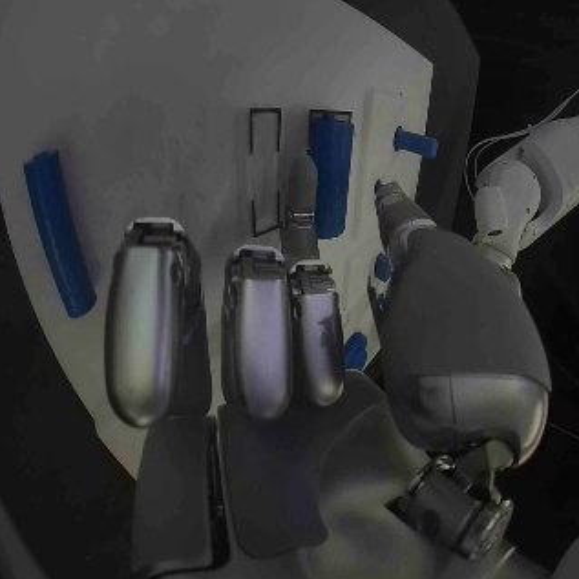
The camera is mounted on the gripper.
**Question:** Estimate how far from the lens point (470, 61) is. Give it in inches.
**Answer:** 12.8 inches

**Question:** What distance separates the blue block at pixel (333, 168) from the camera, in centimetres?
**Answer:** 13.2 centimetres

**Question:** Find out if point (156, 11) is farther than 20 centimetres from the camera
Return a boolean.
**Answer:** False

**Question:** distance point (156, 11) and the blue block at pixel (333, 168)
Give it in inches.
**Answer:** 4.4 inches

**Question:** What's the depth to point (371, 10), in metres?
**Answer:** 0.133 metres

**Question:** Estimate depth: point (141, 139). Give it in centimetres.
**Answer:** 9.0 centimetres

